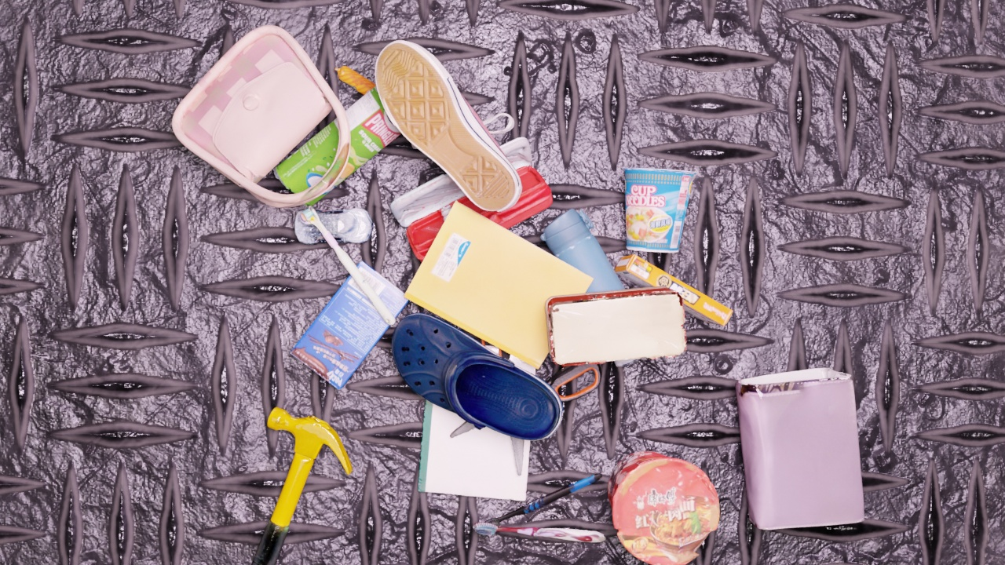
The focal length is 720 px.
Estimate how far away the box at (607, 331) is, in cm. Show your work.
Opposite edges: (547, 332), (685, 319)
True size across the line of sight ≈ 17.4 cm
Apparent size = sqrt((685 - 547)^2 + (332 - 319)^2) = 139 px
Depth = focal length * true size / apparent size = 720 * 17.4 / 139 = 90.1 cm
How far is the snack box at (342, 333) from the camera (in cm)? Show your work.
Opposite edges: (385, 278), (314, 372)
True size across the line of sight ≈ 15.9 cm
Apparent size = sqrt((385 - 314)^2 + (372 - 278)^2) = 118 px
Depth = focal length * true size / apparent size = 720 * 15.9 / 118 = 97.0 cm
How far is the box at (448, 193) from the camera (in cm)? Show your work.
Opposite edges: (407, 238), (538, 172)
True size across the line of sight ≈ 19.4 cm
Apparent size = sqrt((538 - 407)^2 + (238 - 172)^2) = 147 px
Depth = focal length * true size / apparent size = 720 * 19.4 / 147 = 95.0 cm
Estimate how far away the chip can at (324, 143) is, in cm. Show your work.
Opposite edges: (286, 188), (384, 109)
True size across the line of sight ≈ 16.4 cm
Apparent size = sqrt((384 - 286)^2 + (188 - 109)^2) = 126 px
Depth = focal length * true size / apparent size = 720 * 16.4 / 126 = 93.7 cm
